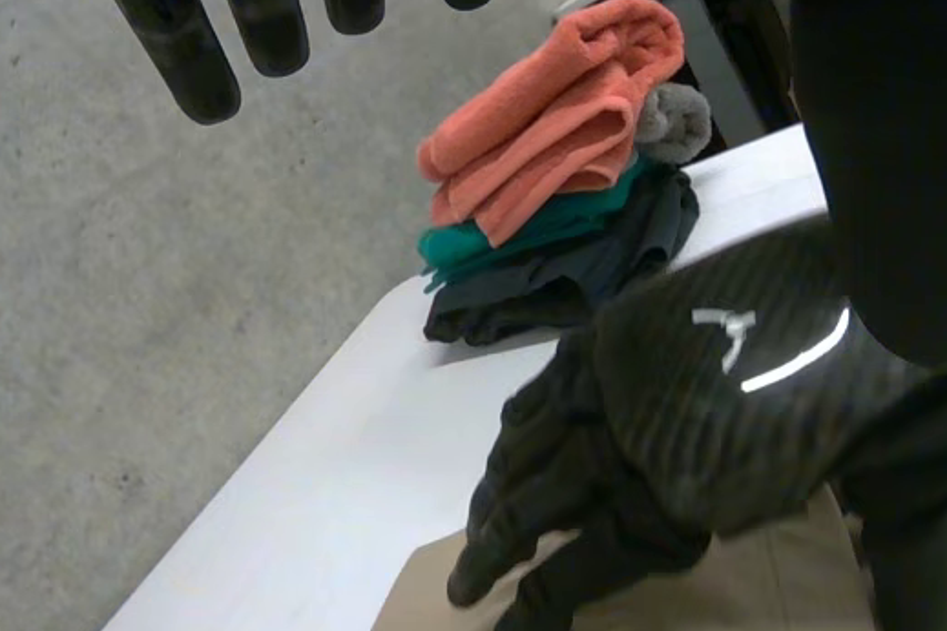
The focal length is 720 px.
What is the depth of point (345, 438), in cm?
65.1
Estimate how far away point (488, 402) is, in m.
0.558
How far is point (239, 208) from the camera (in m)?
0.842
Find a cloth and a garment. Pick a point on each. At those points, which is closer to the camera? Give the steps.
Cloth: pixel (550, 128), depth ≈ 54.5 cm
Garment: pixel (457, 248), depth ≈ 64.9 cm
Depths: 54.5 < 64.9
Closer: cloth
